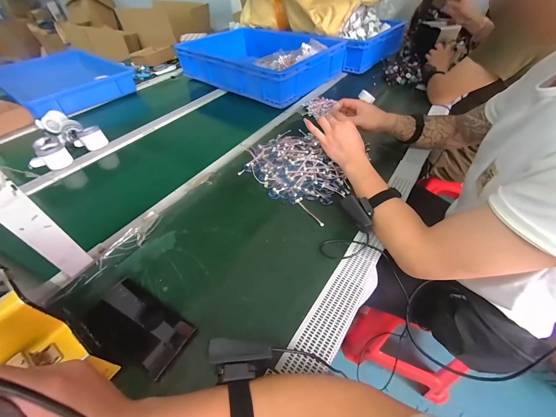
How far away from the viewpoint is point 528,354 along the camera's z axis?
16.65 inches

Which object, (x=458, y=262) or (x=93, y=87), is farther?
(x=93, y=87)

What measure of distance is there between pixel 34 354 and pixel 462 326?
0.646 meters

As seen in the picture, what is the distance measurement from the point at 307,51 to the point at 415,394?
1.272 m

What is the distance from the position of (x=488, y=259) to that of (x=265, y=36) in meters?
1.280

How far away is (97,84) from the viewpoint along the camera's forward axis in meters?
0.885

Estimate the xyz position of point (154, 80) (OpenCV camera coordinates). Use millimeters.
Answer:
(-537, -557, 1058)

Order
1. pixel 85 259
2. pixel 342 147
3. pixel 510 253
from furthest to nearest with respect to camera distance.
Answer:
pixel 342 147
pixel 85 259
pixel 510 253

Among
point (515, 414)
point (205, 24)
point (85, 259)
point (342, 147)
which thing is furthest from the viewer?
point (205, 24)

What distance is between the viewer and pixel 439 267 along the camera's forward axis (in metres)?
0.362

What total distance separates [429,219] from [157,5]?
7.597 ft

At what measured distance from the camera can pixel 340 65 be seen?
99.9 centimetres

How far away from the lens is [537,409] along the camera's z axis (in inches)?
32.62

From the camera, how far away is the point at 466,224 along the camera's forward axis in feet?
1.081

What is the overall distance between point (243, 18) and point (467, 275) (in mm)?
1410

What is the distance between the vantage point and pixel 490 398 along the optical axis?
0.841m

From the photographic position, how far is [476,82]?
749mm

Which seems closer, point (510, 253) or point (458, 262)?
point (510, 253)

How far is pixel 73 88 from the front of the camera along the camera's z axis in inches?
33.55

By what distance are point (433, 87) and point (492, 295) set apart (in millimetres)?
766

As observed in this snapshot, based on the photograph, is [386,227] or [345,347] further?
[345,347]

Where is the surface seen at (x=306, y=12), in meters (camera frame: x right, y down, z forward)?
(0.114, -0.790, 0.981)

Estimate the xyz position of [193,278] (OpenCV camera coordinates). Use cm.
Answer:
(-14.2, 11.7, 41.0)
